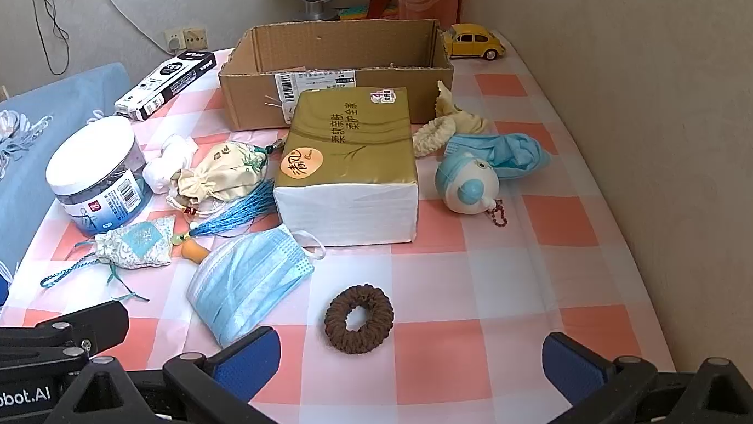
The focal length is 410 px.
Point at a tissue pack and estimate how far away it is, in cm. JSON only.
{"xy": [347, 170], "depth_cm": 26.3}
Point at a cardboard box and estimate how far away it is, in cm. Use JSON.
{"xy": [343, 79], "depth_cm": 35.5}
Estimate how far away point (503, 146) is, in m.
0.327
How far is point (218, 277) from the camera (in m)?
0.246
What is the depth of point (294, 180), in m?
0.257
